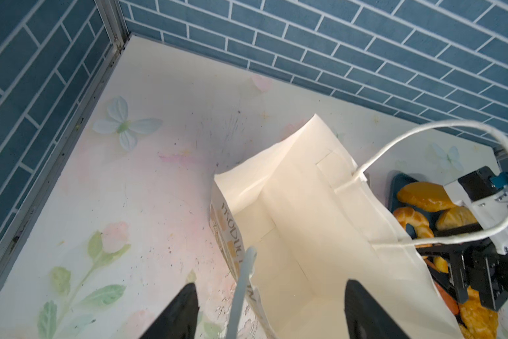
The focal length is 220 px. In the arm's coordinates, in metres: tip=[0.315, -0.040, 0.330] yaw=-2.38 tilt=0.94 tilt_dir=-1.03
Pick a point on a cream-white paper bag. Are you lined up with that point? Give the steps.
Cream-white paper bag: pixel (313, 227)
Going straight down, the gripper lands at: (211, 280)
Gap right in the picture ~ 0.122 m
Gap up in the picture ~ 0.063 m
Picture right, in the arm's axes = (cos(yaw), sin(yaw)) = (cos(-2.38), sin(-2.38)) = (-0.724, -0.690)
Picture up, in the arm's axes = (-sin(yaw), cos(yaw)) = (0.690, -0.724)
Move = gap right * picture right + gap up * picture up = 0.122 * (-0.724, -0.690) + 0.063 * (0.690, -0.724) = (-0.045, -0.130) m
New position = tip + move = (0.315, -0.040) + (-0.045, -0.130) = (0.270, -0.170) m
Distance to move = sqrt((-0.045)**2 + (-0.130)**2) = 0.138 m
Lined up (within 0.02 m)? 0.138 >= 0.02, so no
